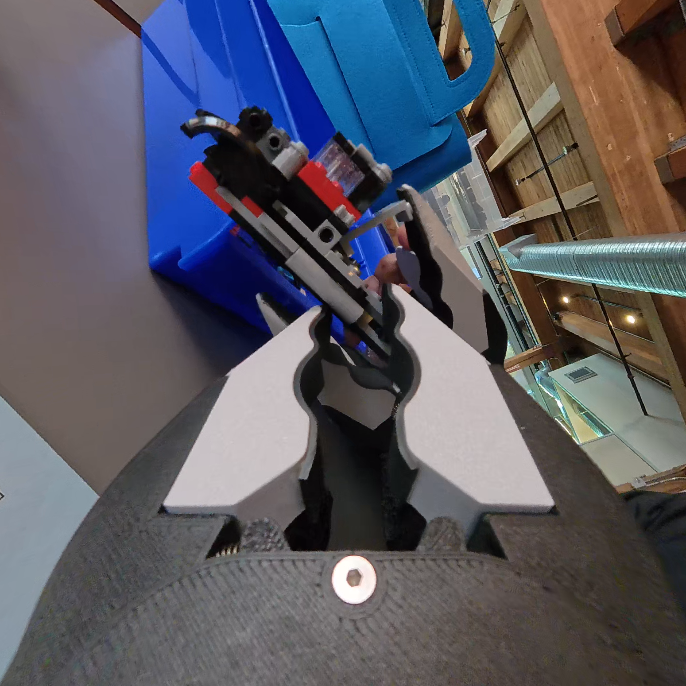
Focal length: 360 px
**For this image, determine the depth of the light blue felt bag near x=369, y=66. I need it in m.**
0.470m

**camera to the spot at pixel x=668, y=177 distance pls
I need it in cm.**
296.8cm

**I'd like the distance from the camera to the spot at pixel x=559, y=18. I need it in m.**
2.942m

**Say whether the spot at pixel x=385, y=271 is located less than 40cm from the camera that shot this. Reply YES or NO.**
YES

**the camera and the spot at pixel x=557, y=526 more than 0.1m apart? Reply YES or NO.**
NO

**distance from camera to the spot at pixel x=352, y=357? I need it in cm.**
19.4cm

